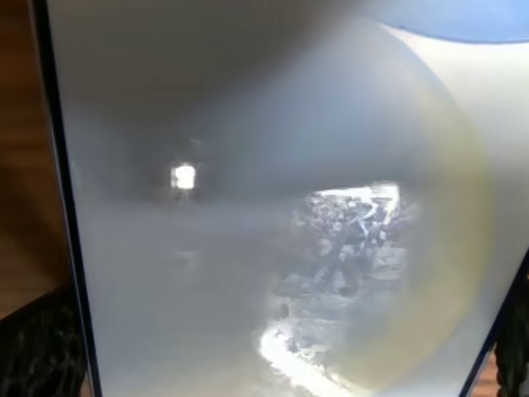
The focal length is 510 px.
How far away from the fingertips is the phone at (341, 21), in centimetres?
roughly 5.7 centimetres
